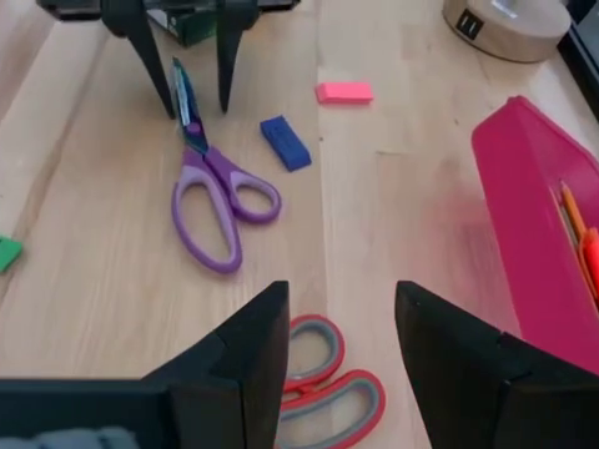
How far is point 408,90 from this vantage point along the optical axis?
1.275ft

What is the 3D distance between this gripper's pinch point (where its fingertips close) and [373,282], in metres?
0.169

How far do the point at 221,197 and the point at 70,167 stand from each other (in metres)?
0.107

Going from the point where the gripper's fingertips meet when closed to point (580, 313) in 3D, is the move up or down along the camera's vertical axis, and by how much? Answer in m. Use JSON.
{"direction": "down", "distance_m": 0.024}

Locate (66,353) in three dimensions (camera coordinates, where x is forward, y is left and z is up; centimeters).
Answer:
(21.7, 12.6, -7.0)

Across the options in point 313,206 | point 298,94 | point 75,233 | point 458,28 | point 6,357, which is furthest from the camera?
point 458,28

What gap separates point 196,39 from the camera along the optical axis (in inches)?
14.51

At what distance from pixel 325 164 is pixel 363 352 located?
14.8 centimetres

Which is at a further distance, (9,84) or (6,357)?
(9,84)

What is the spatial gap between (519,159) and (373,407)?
171 millimetres

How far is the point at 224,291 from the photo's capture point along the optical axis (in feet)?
0.823

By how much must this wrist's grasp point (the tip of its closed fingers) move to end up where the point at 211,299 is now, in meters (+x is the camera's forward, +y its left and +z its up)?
(0.137, 0.065, -0.027)

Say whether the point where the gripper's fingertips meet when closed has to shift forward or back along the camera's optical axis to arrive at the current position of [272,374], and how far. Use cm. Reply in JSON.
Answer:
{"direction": "back", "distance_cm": 3.0}

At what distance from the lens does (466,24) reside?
0.444 metres

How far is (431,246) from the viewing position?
29.6 centimetres

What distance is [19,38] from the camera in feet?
1.100

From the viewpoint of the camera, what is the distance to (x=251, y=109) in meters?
0.338

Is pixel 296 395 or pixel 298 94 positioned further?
pixel 298 94

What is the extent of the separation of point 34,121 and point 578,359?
0.369 m

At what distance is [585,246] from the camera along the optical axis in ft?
0.966

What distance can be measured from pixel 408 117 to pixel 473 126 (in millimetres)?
64

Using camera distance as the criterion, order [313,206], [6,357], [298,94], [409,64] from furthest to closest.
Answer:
[409,64], [298,94], [313,206], [6,357]

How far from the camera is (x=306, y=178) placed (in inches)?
12.16

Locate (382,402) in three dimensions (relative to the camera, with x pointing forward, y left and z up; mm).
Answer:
(221, -46, -98)

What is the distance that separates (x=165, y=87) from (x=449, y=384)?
293 millimetres

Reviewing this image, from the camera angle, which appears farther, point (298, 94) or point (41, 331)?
point (298, 94)

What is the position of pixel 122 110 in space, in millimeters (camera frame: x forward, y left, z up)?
(314, 137, 88)
